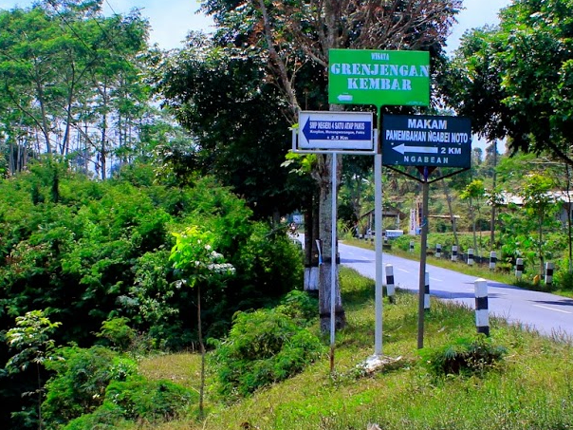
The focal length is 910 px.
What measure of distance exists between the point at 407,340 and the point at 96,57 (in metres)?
29.2

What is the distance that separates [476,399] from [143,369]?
37.0 ft

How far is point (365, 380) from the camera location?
12381 millimetres

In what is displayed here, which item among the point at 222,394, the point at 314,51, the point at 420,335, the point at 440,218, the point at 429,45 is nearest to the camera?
the point at 420,335

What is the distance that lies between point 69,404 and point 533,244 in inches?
1140

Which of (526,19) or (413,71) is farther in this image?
(526,19)

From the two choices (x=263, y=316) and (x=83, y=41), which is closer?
(x=263, y=316)

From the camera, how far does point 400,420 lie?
929cm

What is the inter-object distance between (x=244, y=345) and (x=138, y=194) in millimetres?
12420

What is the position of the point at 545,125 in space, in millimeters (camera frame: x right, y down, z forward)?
(7251, -2516, 25699)

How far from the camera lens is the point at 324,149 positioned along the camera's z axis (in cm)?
1258

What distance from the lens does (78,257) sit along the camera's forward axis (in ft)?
82.2

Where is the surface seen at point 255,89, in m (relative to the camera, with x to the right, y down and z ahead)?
(-0.85, -3.37, 24.21)

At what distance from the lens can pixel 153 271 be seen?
23.2m

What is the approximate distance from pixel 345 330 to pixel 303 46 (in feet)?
18.5

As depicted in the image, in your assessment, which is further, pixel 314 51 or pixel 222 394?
pixel 314 51

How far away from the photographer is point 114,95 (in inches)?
1766

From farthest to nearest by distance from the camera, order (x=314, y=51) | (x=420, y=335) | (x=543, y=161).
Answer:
(x=543, y=161) → (x=314, y=51) → (x=420, y=335)

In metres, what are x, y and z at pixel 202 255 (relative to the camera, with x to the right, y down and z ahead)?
(-1.42, 0.68, 15.18)

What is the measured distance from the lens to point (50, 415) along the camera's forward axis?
739 inches

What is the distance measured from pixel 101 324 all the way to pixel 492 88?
13083 millimetres

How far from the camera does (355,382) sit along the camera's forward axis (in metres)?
12.4

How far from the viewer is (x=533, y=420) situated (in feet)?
28.2
